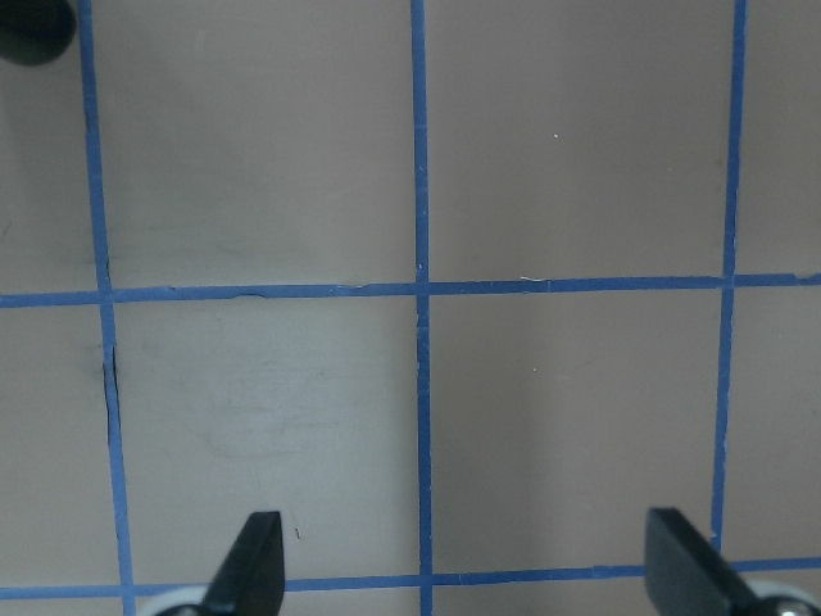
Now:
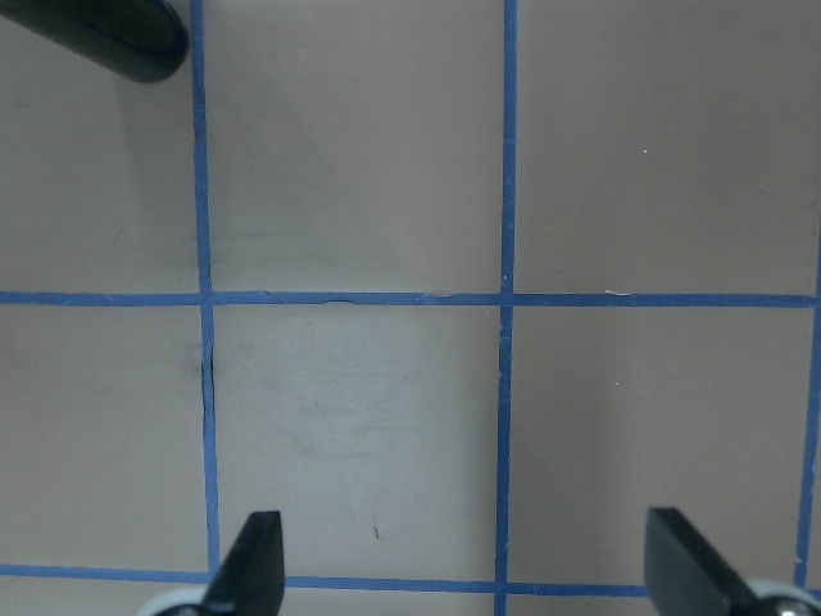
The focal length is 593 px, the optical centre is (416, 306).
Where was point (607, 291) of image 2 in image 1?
[522, 278]
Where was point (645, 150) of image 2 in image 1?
[555, 135]
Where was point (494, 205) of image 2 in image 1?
[406, 193]
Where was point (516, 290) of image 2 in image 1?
[431, 279]
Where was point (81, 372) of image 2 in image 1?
out of view
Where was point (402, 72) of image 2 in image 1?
[306, 55]
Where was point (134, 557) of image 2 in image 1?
[38, 574]
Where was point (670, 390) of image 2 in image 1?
[586, 374]
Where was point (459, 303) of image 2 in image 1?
[374, 294]
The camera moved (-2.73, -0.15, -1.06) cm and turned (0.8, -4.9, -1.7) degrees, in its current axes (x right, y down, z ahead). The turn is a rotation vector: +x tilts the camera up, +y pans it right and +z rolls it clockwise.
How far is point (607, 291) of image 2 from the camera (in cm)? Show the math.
Same point in image 1: (522, 278)
Lens distortion: small
With the camera's turn undone = (522, 278) rotated by (-0.8, 4.9, 1.7) degrees = (576, 290)
Disparity in x = 576 − 607 = -31 px
Pixels from centre = 576 − 416 = 160 px
Depth = (focal length × move right − pixels from centre × move ahead) / disparity = (593 × (-2.73) − 160 × (-1.06)) / (-31) = (-1618.89 − (-169.6)) / (-31) = -1449.29 / (-31) = 46.8 cm
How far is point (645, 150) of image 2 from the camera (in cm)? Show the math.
Same point in image 1: (555, 135)
Lens distortion: small
With the camera's turn undone = (555, 135) rotated by (-0.8, 4.9, 1.7) degrees = (614, 145)
Disparity in x = 614 − 645 = -31 px
Pixels from centre = 614 − 416 = 198 px
Depth = (focal length × move right − pixels from centre × move ahead) / disparity = (593 × (-2.73) − 198 × (-1.06)) / (-31) = (-1618.89 − (-209.88)) / (-31) = -1409.01 / (-31) = 45.5 cm
